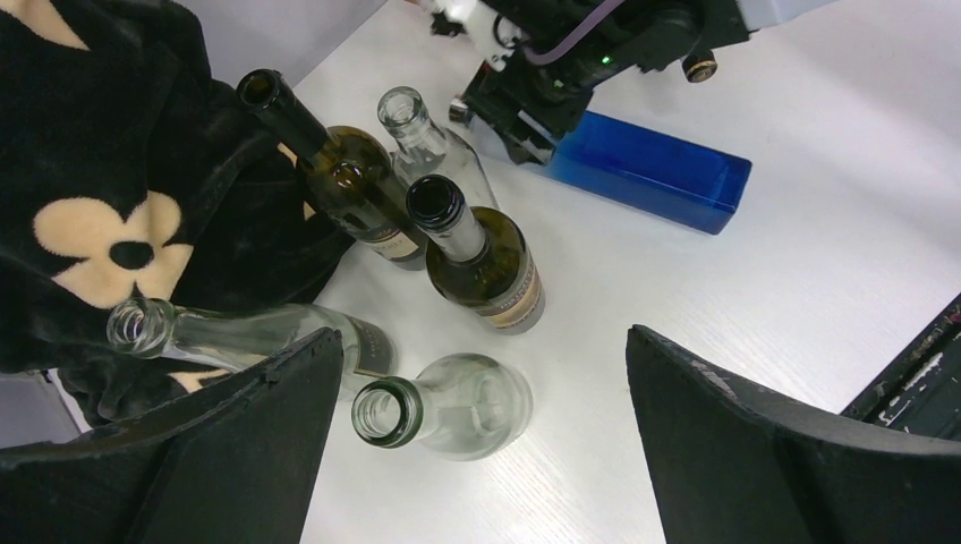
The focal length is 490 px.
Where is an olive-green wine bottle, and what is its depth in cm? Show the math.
Pixel: (482, 269)
Endpoints: (446, 297), (500, 212)
Apparent span = sqrt((500 - 446)^2 + (297 - 212)^2) = 101 px
True span: about 6.9 cm
Distance from the camera = focal length * true span / apparent span = 490 * 6.9 / 101 = 33.5 cm
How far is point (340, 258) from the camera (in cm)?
52.8
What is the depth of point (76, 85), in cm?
29.8
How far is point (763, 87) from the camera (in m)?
0.53
